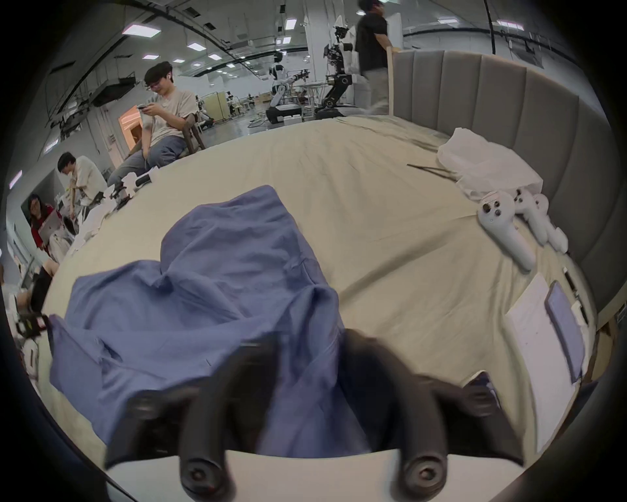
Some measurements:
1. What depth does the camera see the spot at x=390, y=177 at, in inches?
11.6 inches
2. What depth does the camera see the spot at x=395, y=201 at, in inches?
9.7 inches
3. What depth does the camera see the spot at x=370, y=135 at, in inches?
18.4 inches
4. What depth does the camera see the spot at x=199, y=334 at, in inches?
6.8 inches
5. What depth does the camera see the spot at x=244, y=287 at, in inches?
8.5 inches
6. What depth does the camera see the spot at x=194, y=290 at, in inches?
7.9 inches
